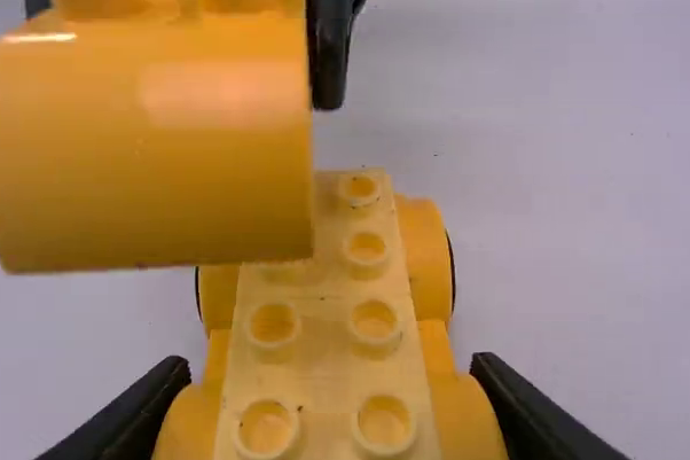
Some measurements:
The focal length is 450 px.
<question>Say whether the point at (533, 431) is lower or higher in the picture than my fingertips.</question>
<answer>Lower</answer>
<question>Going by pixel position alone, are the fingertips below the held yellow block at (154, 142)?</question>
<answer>Yes</answer>
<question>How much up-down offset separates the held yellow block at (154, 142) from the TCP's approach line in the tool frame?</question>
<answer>Up 6.0 cm</answer>
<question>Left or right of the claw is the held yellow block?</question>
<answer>Left</answer>
